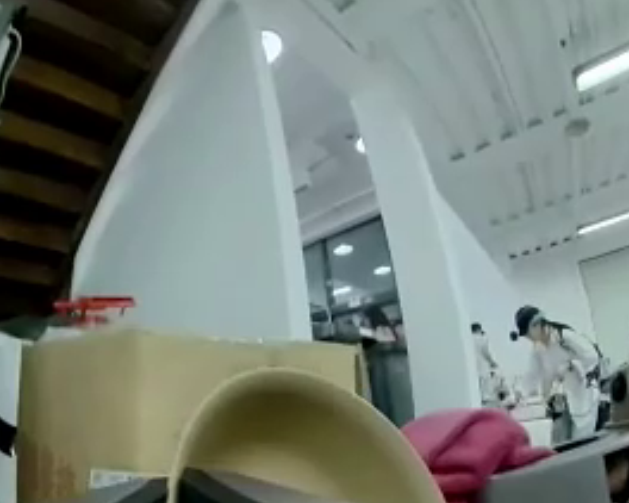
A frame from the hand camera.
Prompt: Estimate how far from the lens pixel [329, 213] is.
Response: 473.7 centimeters

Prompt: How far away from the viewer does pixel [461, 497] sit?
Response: 16.5 centimeters

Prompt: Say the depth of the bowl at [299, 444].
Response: 14.4 centimeters

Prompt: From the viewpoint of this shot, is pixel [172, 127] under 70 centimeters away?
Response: No

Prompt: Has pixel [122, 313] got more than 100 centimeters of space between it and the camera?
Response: No

